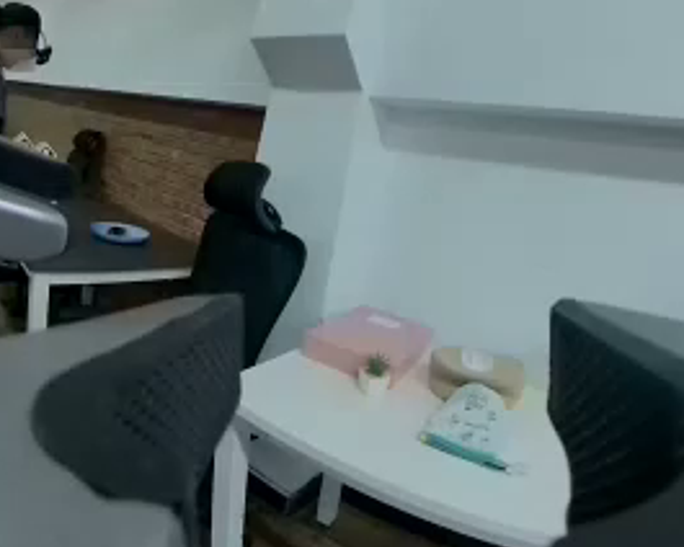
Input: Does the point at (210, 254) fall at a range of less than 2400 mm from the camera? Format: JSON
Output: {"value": true}
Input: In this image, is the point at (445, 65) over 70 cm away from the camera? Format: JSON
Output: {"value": true}
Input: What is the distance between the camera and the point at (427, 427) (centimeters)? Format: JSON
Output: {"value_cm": 75.8}
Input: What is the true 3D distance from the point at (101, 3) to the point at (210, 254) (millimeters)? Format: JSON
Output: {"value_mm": 2470}
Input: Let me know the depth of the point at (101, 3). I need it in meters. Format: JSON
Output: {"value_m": 2.238}
